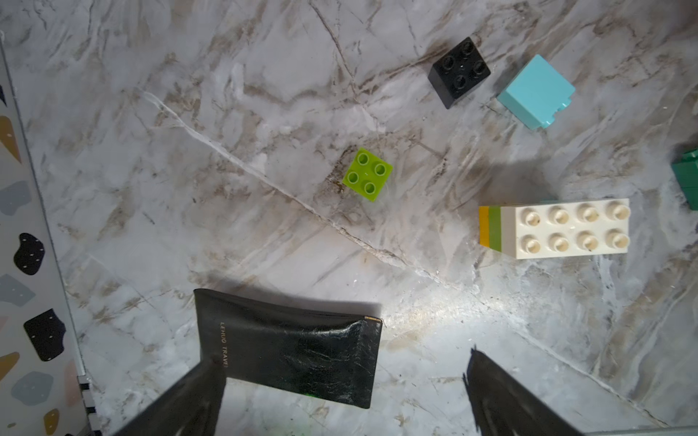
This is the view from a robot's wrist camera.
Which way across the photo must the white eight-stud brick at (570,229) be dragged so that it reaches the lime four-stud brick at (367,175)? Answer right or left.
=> Left
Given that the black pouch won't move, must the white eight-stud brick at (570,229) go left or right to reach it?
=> Left
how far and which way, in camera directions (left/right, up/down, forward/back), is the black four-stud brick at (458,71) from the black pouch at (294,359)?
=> 5.2 inches to the right; 8.9 inches up; 1.5 inches back
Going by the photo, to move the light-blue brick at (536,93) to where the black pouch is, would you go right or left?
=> Left
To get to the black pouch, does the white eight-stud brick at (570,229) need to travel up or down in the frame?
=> Down
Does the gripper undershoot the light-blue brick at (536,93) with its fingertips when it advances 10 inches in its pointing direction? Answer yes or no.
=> No
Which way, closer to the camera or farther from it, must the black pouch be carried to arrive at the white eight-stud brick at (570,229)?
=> Closer
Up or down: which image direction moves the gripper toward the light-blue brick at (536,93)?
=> Up
